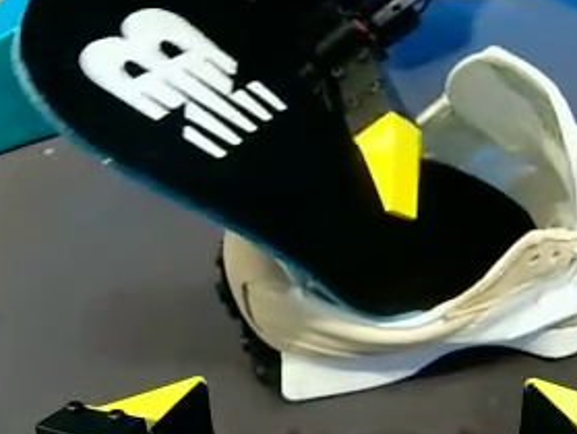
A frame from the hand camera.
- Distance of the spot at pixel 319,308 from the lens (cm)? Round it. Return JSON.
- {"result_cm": 17}
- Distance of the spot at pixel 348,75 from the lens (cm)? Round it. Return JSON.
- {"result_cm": 19}
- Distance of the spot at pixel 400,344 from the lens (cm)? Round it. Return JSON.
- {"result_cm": 17}
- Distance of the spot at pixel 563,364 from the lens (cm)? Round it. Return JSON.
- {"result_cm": 20}
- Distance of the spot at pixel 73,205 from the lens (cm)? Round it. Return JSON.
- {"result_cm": 37}
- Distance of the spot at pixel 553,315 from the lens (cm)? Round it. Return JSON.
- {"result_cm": 18}
